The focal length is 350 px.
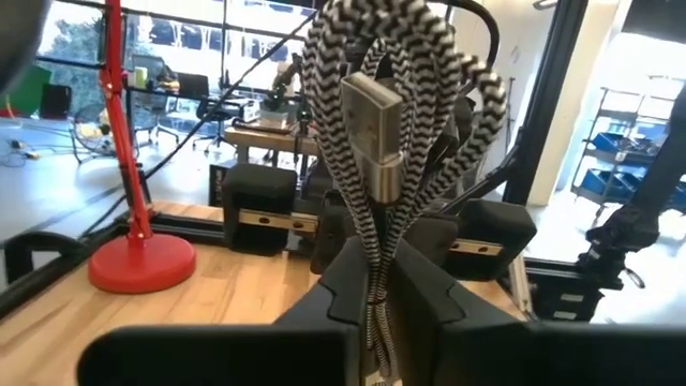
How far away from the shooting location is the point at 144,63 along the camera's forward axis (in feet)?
12.101

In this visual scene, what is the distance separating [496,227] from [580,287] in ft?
2.103

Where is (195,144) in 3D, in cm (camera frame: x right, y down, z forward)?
(-179.4, -62.2, 415.0)

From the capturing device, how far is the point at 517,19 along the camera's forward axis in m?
3.965

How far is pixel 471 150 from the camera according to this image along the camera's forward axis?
77 mm

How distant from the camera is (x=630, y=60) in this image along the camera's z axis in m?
3.888

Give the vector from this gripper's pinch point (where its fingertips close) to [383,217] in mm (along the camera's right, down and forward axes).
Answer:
(-1, -14, -23)

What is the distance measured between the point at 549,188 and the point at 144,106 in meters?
4.838

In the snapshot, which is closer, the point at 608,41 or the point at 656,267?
the point at 656,267

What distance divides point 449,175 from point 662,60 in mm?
5361

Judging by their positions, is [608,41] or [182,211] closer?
[182,211]

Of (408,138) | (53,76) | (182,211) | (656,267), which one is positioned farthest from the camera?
(53,76)

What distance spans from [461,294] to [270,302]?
0.490 metres

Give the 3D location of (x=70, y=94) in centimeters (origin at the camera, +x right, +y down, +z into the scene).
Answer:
(-320.9, -118.1, 400.5)

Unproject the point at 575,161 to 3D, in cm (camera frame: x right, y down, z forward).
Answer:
(267.4, -40.4, 400.3)

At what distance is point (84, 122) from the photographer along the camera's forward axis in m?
3.577

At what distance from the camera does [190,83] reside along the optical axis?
3709mm

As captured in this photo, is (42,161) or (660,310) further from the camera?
(42,161)

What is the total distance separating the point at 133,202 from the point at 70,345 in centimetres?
21.0

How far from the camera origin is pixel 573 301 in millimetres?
713

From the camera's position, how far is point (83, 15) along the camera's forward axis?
12.770ft

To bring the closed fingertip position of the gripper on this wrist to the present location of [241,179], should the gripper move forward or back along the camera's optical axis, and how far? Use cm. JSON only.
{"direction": "forward", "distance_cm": 10.1}

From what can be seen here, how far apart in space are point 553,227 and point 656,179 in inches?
125.08

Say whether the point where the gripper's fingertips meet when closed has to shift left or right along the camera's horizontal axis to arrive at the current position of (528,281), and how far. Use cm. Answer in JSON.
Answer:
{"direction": "right", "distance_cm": 36.2}

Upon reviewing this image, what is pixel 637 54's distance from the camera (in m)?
3.868

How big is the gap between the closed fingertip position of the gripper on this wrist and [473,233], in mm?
143

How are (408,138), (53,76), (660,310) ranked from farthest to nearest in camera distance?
1. (53,76)
2. (660,310)
3. (408,138)
